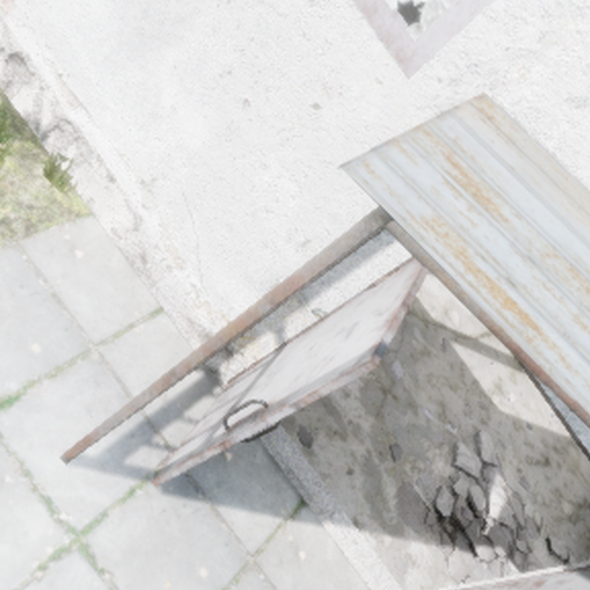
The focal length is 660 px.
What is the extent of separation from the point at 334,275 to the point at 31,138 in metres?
2.86

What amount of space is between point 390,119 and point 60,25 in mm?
2629

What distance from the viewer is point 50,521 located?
3.96 metres

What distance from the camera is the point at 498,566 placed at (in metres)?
6.47

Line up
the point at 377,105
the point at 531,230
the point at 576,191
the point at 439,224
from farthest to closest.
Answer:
the point at 377,105, the point at 576,191, the point at 531,230, the point at 439,224

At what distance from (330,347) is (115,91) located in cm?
253

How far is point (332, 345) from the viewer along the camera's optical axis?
384 centimetres

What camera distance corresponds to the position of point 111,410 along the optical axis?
4.64 metres

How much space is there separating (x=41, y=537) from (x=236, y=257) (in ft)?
7.66

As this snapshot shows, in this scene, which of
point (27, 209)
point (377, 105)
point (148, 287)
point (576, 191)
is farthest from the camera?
point (148, 287)

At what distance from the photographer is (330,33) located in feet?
12.7

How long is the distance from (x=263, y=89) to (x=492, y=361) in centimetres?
528

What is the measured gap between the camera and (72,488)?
4.16 meters

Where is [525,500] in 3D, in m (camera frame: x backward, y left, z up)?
(-7.32, -2.53, -2.32)

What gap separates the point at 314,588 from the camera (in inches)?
198

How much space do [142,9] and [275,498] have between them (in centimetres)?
371

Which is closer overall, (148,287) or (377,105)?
(377,105)

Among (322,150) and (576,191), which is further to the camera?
(322,150)

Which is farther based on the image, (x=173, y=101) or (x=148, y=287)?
(x=148, y=287)

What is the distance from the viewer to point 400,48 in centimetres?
375

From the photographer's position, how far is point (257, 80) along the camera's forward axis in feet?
13.8

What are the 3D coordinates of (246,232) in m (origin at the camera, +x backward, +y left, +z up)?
(-4.69, 0.36, 0.42)

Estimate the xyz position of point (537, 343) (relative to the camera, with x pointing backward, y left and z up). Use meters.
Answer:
(-2.26, -0.80, -0.17)
